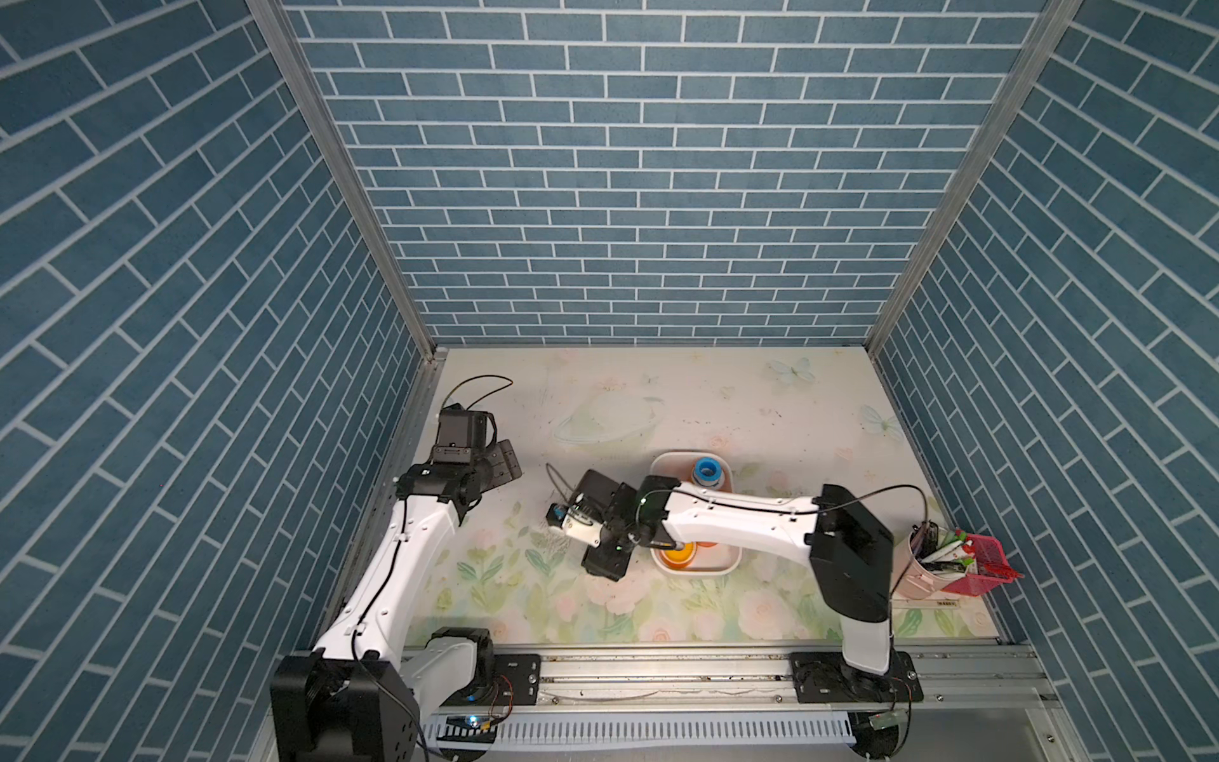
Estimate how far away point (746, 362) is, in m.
1.22
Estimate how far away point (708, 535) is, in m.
0.56
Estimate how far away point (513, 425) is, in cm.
108.4
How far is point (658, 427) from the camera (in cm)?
107.8
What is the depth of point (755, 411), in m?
1.11
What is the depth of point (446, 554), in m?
0.89
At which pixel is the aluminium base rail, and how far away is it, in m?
(647, 681), 0.766 m
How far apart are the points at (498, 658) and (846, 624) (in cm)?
54.3
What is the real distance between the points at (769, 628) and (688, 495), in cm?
40.4
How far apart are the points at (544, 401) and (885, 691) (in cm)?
83.6
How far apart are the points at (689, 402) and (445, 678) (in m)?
0.74
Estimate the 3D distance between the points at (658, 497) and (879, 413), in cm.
75.5
